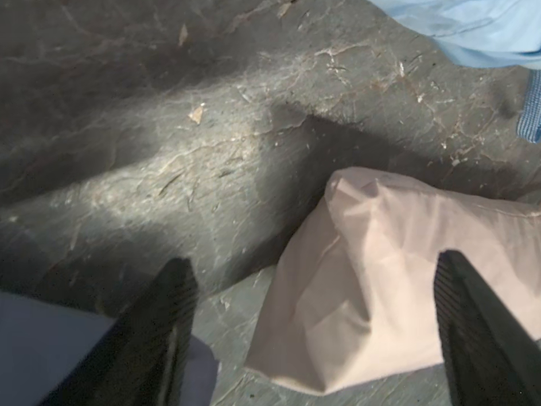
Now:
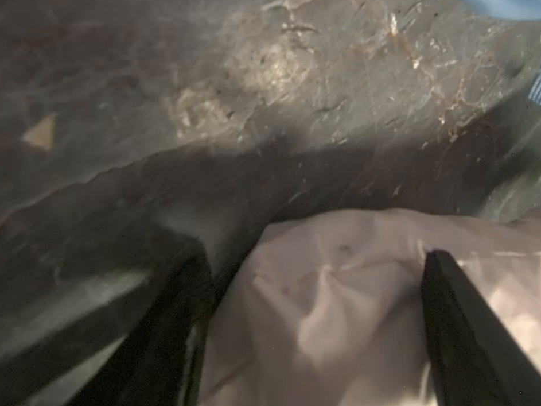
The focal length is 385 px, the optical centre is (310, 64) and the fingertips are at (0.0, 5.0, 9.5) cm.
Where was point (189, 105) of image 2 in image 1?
[270, 108]
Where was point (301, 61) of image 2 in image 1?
[337, 88]
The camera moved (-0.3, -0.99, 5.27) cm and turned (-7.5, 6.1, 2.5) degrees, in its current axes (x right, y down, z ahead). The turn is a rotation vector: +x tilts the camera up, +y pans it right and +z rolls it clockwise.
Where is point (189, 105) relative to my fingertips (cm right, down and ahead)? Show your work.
In image 1: (270, 108)
Lens distortion: small
Corrected for the turn = (270, 108) rotated by (7.5, -6.1, -2.5) degrees = (229, 60)
Shift in y = 60 - 105 = -45 px
Pixels from centre = 60 - 64 = -4 px
Depth = (focal length · move down - pixels from centre · move ahead) / shift = (385 · (-0.99) - (-4) · 5.27) / (-45) = (-381.15 - (-21.08)) / (-45) = -360.07 / (-45) = 8.0 cm
Right of the camera = (x - centre x) · depth / focal length = (189 - 310) · 8.0 / 385 = -2.5 cm
Down from the camera = (y - centre y) · depth / focal length = (105 - 64) · 8.0 / 385 = 0.9 cm
From the fingertips = (right, down, depth) - fingertips = (-2.5, 0.9, 8.0) - (0.0, 5.0, 9.5) = (-2.5, -4.1, -1.5) cm
Would the fingertips close on that exact spot? no
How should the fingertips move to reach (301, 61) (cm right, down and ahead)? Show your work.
In image 1: (337, 88)
Lens distortion: small, but non-square pixels can throw off triangulation
Estimated depth ≈ 9.2 cm
Right of the camera = (x - centre x) · depth / focal length = (301 - 310) · 9.2 / 385 = -0.2 cm
Down from the camera = (y - centre y) · depth / focal length = (61 - 64) · 9.2 / 385 = -0.1 cm
From the fingertips = (right, down, depth) - fingertips = (-0.2, -0.1, 9.2) - (0.0, 5.0, 9.5) = (-0.2, -5.1, -0.3) cm
Would the fingertips close on that exact spot? no
